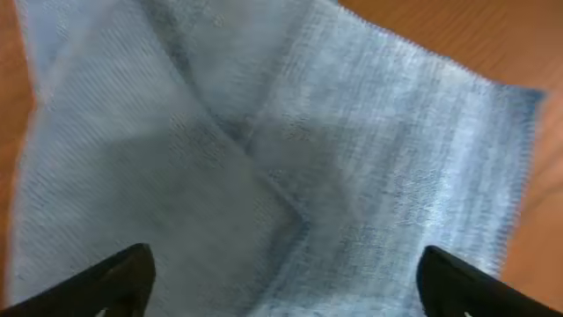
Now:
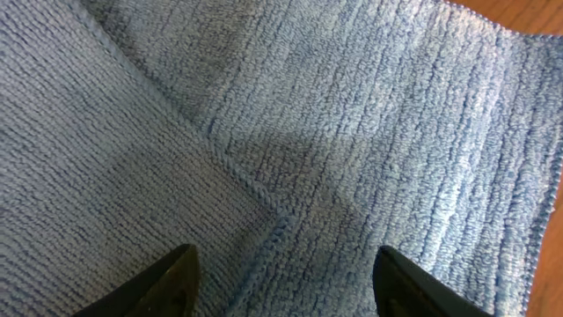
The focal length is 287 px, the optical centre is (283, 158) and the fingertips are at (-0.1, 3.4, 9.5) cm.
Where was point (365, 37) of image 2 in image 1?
[369, 81]
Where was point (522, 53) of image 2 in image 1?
[492, 98]
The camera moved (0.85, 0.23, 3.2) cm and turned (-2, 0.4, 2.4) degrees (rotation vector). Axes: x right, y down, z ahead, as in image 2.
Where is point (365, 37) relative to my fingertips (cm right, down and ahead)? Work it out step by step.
Same point in image 1: (369, 81)
Lens distortion: small
Without the rotation = (369, 81) rotated by (2, -0.4, -2.4) degrees = (364, 67)
Shift in y = 67 − 37 = 30 px
Pixels from centre = 67 − 158 = -91 px
Depth = (focal length × move down − pixels from centre × move ahead) ÷ shift = (287 × 0.23 − (-91) × 3.2) ÷ 30 = (66.01 − (-291.2)) ÷ 30 = 357.21 ÷ 30 = 11.9 cm
Right of the camera = (x − centre x) × depth ÷ focal length = (365 − 283) × 11.9 ÷ 287 = 3.4 cm
Down from the camera = (y − centre y) × depth ÷ focal length = (37 − 158) × 11.9 ÷ 287 = -5.0 cm
Offset = (right, down, depth) − fingertips = (3.4, -5.0, 11.9) − (-0.1, 3.4, 9.5) = (3.5, -8.4, 2.4) cm
Between the fingers? no
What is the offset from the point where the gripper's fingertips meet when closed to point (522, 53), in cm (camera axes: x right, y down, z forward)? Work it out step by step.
Same point in image 1: (492, 98)
Lens distortion: small
Without the rotation = (492, 98) rotated by (2, -0.4, -2.4) degrees = (488, 79)
Shift in x = 488 − 522 = -34 px
Pixels from centre = 488 − 283 = 205 px
Depth = (focal length × move right − pixels from centre × move ahead) ÷ shift = (287 × 0.85 − 205 × 3.2) ÷ (-34) = (243.95 − 656) ÷ (-34) = -412.05 ÷ (-34) = 12.1 cm
Right of the camera = (x − centre x) × depth ÷ focal length = (522 − 283) × 12.1 ÷ 287 = 10.1 cm
Down from the camera = (y − centre y) × depth ÷ focal length = (53 − 158) × 12.1 ÷ 287 = -4.4 cm
Offset = (right, down, depth) − fingertips = (10.1, -4.4, 12.1) − (-0.1, 3.4, 9.5) = (10.2, -7.8, 2.6) cm
Between the fingers? no
